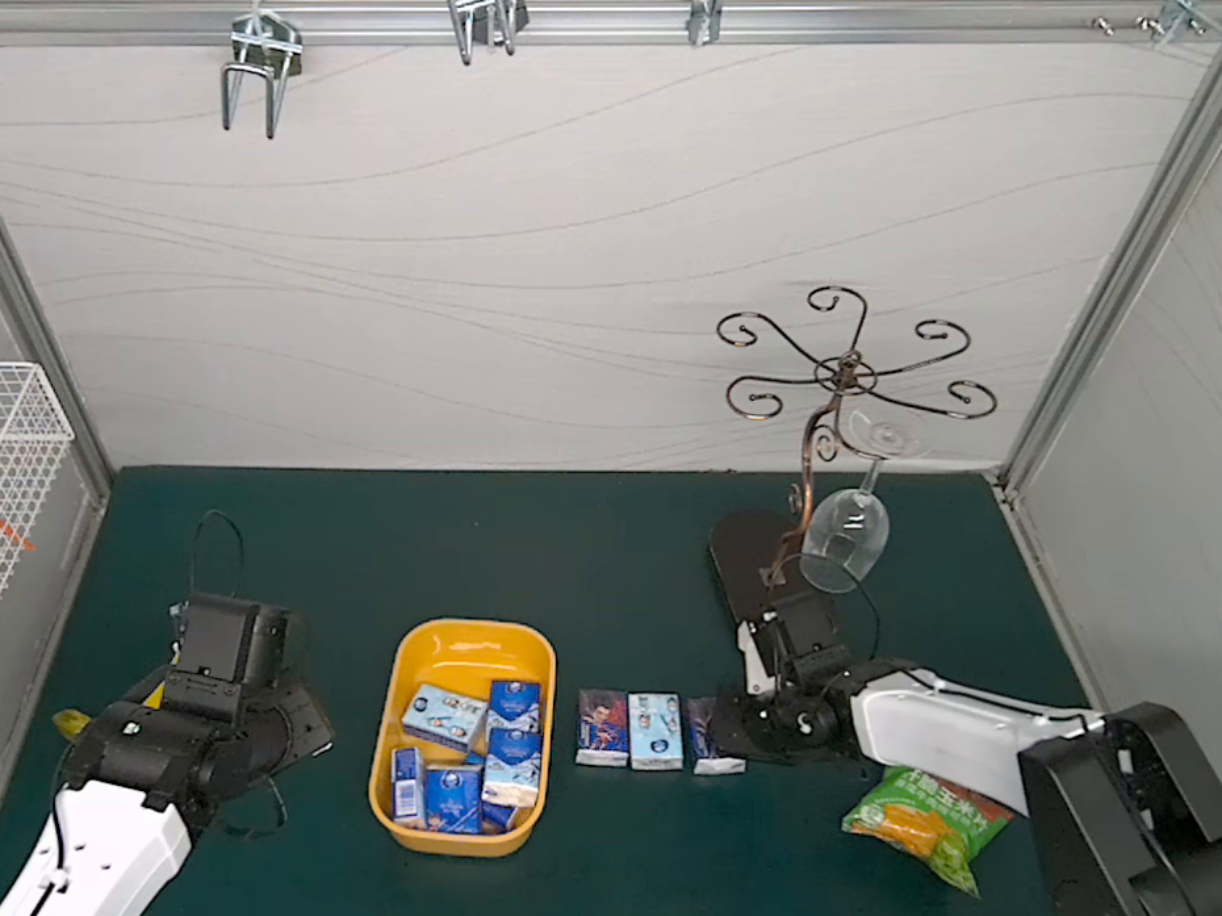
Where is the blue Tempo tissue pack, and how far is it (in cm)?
(451, 795), 90.1 cm
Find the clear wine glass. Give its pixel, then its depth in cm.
(844, 542), 90.3 cm
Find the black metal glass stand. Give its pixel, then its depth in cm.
(758, 569), 111.9 cm
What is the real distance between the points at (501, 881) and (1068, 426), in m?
0.876
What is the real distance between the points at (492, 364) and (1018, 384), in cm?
64.3
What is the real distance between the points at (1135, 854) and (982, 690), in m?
0.159
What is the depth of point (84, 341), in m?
1.102
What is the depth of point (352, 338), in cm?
110.6
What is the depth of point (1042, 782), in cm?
50.7
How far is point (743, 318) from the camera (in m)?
0.921
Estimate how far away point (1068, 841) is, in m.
0.493
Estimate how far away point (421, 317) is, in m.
1.085
